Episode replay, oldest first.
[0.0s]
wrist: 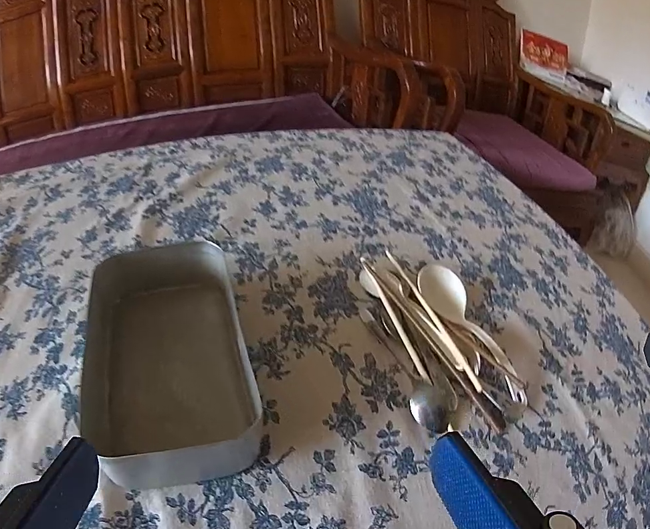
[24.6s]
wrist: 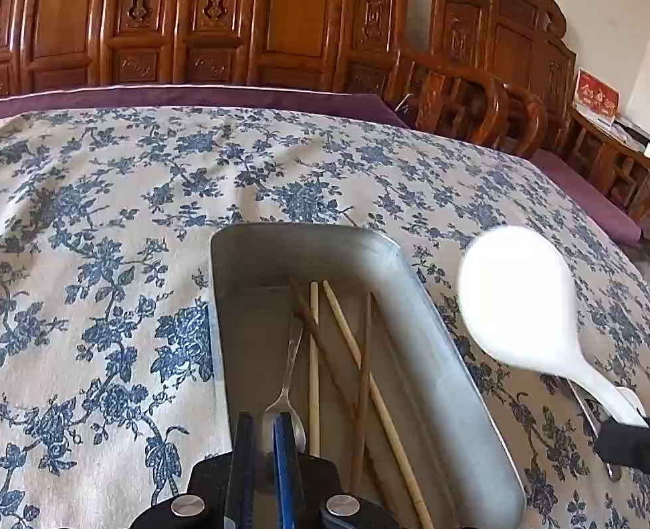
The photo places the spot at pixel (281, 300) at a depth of 27.6 cm.
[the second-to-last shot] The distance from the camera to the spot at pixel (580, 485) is 26.6 cm.
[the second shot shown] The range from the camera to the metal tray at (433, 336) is 22.3 cm.
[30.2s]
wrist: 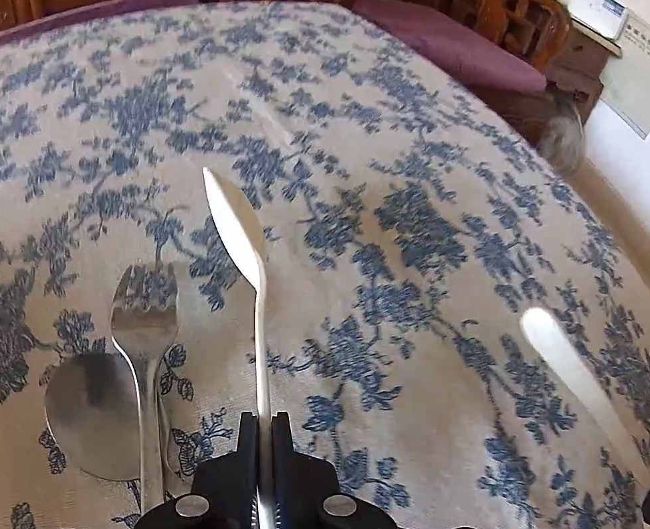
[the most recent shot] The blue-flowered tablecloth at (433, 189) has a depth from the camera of 26.2 cm.
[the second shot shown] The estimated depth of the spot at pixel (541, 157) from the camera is 127.7 cm.
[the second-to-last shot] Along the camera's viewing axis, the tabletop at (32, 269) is 25.0 cm out.
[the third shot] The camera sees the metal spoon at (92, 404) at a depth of 12.5 cm.
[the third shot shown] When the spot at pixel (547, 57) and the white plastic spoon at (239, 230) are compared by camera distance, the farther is the spot at pixel (547, 57).
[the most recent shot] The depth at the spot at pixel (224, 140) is 25.1 cm.
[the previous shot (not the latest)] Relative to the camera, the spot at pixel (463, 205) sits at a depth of 48.9 cm.
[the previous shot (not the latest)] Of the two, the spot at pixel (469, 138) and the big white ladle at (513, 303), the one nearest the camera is the big white ladle at (513, 303).
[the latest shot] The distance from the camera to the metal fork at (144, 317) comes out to 15.3 cm.
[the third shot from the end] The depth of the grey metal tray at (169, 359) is 32.5 cm.
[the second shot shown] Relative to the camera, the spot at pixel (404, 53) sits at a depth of 116.2 cm.
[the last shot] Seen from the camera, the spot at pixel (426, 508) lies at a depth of 13.5 cm.
